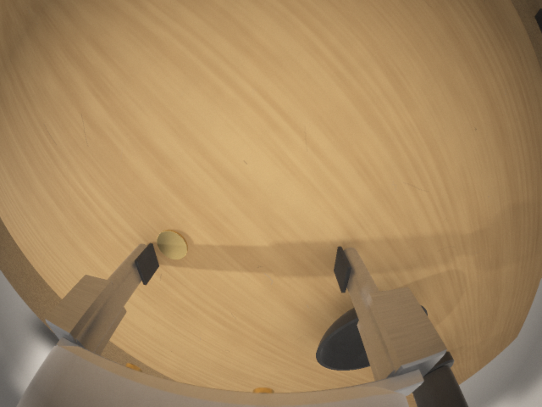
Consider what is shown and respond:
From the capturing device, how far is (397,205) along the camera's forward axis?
109 mm

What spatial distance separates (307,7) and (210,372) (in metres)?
0.313

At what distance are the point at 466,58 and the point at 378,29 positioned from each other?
0.214 feet

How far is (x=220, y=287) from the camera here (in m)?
0.132

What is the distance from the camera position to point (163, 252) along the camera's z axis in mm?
120

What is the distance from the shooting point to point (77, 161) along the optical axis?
0.100m

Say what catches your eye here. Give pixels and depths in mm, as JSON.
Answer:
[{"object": "coin", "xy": [172, 244], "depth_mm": 118}]

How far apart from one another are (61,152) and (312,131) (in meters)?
0.162

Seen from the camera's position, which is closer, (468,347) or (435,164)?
(435,164)

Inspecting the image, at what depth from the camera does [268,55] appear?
0.083m

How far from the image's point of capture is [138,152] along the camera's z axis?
9.9cm

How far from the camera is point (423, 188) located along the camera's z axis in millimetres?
105

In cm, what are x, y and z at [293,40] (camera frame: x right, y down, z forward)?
(1.0, -7.4, 8.0)

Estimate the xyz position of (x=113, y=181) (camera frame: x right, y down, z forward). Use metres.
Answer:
(-0.093, -0.013, 0.105)

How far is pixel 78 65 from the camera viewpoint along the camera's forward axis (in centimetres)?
7.7

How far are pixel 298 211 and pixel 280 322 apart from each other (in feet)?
0.296
